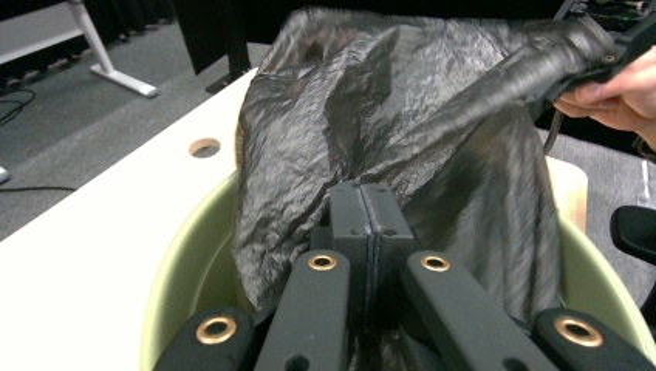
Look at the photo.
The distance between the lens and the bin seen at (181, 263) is 16.2 centimeters.
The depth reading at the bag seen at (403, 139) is 15.8 centimeters.
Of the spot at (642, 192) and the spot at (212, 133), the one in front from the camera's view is the spot at (212, 133).
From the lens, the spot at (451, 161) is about 14.9 centimeters away.
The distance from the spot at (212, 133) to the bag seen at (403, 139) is 43.3 centimeters.
